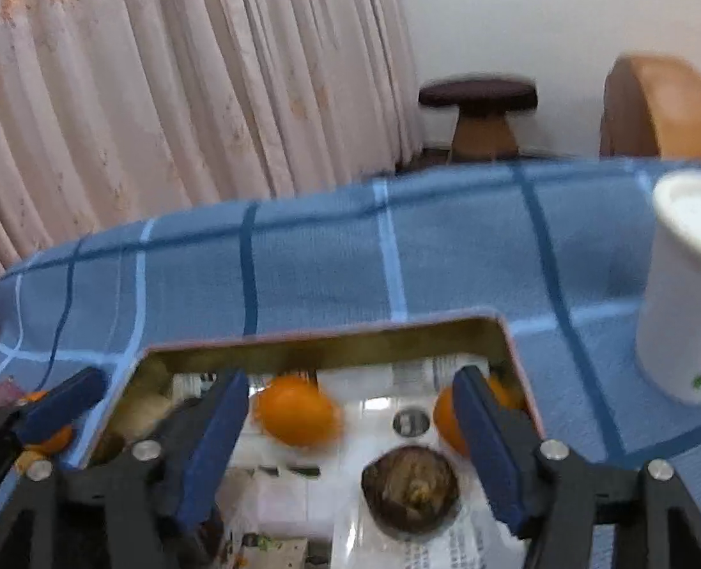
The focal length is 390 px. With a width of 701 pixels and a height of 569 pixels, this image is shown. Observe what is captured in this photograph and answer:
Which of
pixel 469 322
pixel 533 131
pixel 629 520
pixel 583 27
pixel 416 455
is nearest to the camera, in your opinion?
pixel 629 520

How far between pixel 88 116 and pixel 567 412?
123.7cm

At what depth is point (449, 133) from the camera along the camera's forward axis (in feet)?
7.721

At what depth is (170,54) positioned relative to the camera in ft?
3.326

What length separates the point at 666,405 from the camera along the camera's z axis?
153 mm

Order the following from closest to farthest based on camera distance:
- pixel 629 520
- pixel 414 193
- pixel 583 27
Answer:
pixel 629 520, pixel 414 193, pixel 583 27

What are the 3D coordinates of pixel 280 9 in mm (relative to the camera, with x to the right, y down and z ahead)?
(-287, -1130, 1306)

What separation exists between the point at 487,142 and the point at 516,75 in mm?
622

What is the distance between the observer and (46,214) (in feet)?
2.731

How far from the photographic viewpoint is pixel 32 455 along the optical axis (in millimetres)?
177

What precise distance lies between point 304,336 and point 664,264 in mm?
183

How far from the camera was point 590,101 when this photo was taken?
1.780 m

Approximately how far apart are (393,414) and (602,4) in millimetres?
2366

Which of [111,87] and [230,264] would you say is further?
[111,87]

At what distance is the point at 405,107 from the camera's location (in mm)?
2199

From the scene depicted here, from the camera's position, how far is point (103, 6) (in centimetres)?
77.2

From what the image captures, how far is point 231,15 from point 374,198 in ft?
4.295

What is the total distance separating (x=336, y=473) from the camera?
0.570 feet

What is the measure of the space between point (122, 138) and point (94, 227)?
0.958 ft

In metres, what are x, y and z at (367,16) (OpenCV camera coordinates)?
(0.093, -1.426, 1.730)

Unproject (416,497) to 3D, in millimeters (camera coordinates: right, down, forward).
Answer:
(26, 83, 136)

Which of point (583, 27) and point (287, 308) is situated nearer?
point (287, 308)

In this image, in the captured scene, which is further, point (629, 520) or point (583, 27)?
point (583, 27)
